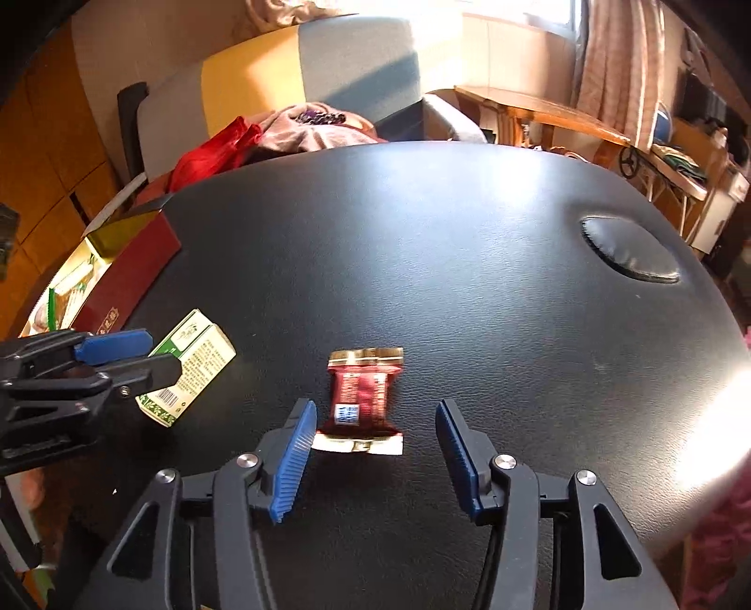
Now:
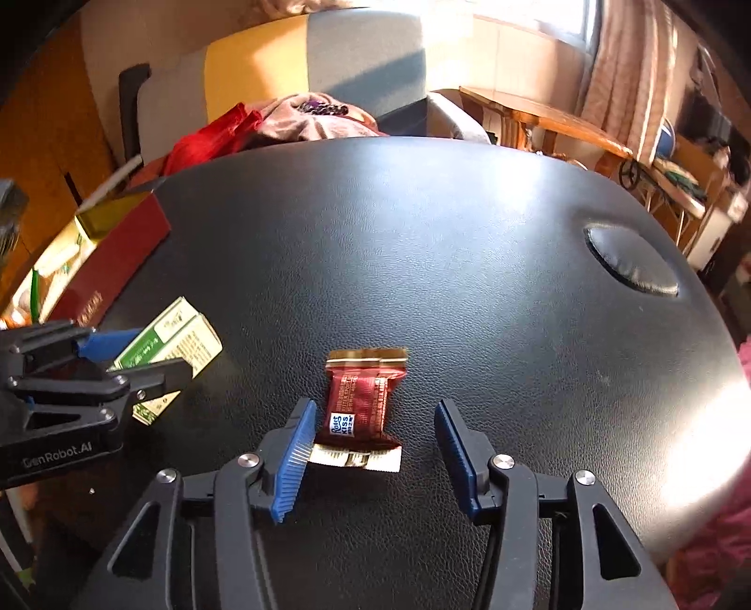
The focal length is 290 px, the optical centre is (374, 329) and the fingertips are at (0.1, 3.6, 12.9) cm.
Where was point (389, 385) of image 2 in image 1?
[388, 379]
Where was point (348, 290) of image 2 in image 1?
[349, 293]
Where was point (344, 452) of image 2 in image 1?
[349, 440]
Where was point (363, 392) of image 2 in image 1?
[364, 386]
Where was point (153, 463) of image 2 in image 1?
[160, 463]
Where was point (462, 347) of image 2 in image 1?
[457, 342]
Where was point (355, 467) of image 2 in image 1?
[359, 452]
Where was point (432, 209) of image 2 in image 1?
[431, 212]
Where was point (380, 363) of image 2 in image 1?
[378, 361]
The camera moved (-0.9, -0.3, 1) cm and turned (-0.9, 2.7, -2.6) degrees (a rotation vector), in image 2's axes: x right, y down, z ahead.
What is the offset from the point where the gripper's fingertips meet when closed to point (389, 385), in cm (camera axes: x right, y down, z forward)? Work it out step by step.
Match in image 1: (388, 379)
Lens distortion: small
Without the rotation = (388, 379) rotated by (0.9, -2.7, 2.6) degrees = (372, 375)
Parallax in x = 372 - 389 = -17 px
Pixels from centre = 372 - 374 = -2 px
Depth = (focal length * move right - pixels from centre * move ahead) / parallax = (290 * (-0.9) - (-2) * 1) / (-17) = (-261 - (-2)) / (-17) = -259 / (-17) = 15.2 cm
Right of the camera = (x - centre x) * depth / focal length = (389 - 374) * 15.2 / 290 = 0.8 cm
Down from the camera = (y - centre y) * depth / focal length = (385 - 329) * 15.2 / 290 = 2.9 cm
From the fingertips = (right, down, depth) - fingertips = (0.8, 2.9, 15.2) - (0.1, 3.6, 12.9) = (0.7, -0.7, 2.3) cm
Would closing now pinch that exact spot? no
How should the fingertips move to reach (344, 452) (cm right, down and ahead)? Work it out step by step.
Match in image 1: (349, 440)
Lens distortion: small
Without the rotation = (349, 440) rotated by (0.9, -2.7, 2.6) degrees = (330, 434)
Parallax in y = 434 - 452 = -18 px
Pixels from centre = 434 - 329 = 105 px
Depth = (focal length * move down - pixels from centre * move ahead) / parallax = (290 * (-0.3) - 105 * 1) / (-18) = (-87 - 105) / (-18) = -192 / (-18) = 10.7 cm
Right of the camera ~ -1.2 cm
Down from the camera ~ 4.9 cm
From the fingertips = (right, down, depth) - fingertips = (-1.2, 4.9, 10.7) - (0.1, 3.6, 12.9) = (-1.3, 1.3, -2.2) cm
Would closing now pinch that exact spot? yes
